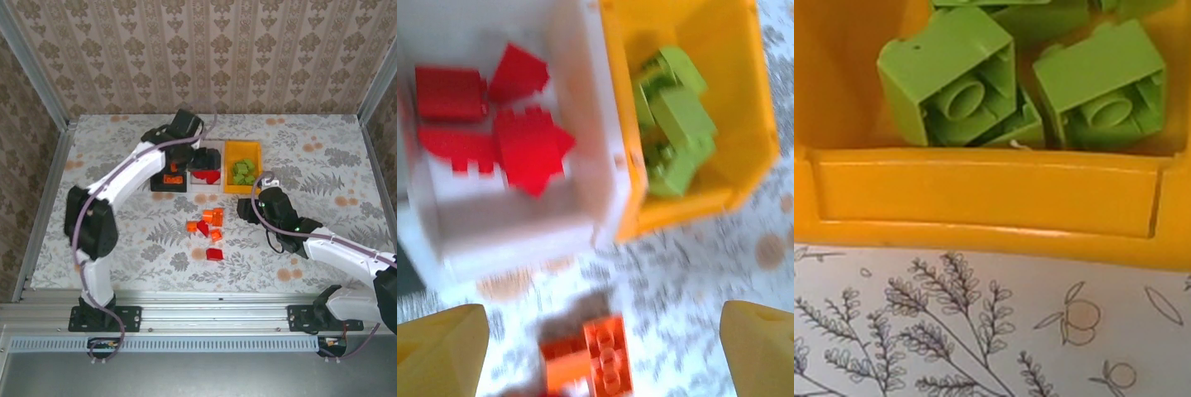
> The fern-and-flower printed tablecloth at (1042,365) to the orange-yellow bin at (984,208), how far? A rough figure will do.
Looks like 5 centimetres.
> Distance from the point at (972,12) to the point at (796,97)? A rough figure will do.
Best guess: 5 centimetres.
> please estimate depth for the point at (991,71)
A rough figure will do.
Somewhere near 21 centimetres.
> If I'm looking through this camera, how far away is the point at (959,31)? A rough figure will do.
Around 20 centimetres.
